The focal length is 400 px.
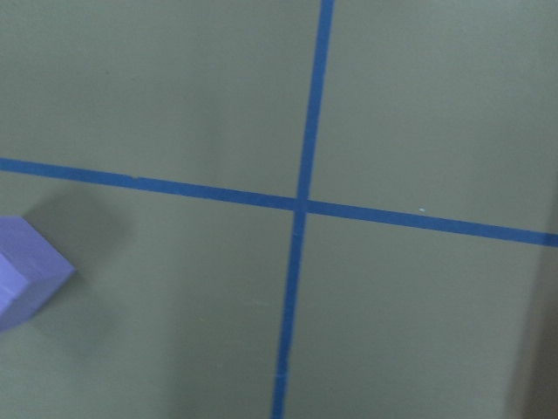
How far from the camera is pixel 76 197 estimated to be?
32.0 centimetres

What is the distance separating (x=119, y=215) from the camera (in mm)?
320

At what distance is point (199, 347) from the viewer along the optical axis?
1.064 ft

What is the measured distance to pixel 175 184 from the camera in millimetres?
319

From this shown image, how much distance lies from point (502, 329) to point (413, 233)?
105mm

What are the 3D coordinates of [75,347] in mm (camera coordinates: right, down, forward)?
(-164, 110, 325)

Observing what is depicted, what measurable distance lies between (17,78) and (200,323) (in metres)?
0.241

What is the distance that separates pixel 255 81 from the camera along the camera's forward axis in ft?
1.033

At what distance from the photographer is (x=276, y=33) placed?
313 millimetres

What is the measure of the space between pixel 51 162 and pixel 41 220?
47mm

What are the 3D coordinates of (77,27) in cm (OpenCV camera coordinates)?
(-15.7, -14.3, 31.3)

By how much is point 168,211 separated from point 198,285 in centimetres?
6.3

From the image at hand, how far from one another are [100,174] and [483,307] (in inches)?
12.62

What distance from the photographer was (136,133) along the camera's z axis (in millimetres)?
317

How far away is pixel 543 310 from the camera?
320 mm

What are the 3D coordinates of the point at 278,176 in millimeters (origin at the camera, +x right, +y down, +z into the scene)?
(0, -27, 318)

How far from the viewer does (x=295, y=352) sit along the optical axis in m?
0.324

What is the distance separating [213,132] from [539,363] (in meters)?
0.318
